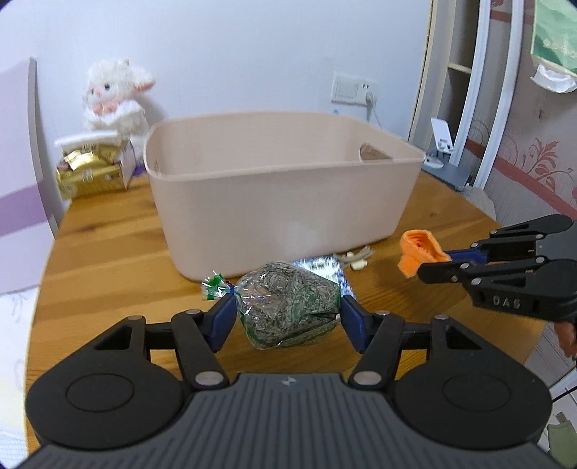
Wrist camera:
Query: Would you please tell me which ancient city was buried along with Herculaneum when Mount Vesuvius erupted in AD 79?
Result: Pompeii
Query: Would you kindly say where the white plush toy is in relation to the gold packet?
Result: The white plush toy is just behind the gold packet, rising above it.
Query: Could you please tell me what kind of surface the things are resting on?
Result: A wooden tabletop
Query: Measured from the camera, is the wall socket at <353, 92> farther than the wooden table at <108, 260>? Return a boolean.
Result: true
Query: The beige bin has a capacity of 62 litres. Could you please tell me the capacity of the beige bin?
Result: The beige bin has a capacity of 62 litres.
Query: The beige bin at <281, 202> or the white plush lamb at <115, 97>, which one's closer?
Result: the beige bin
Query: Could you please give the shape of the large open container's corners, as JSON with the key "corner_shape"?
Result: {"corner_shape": "rounded"}
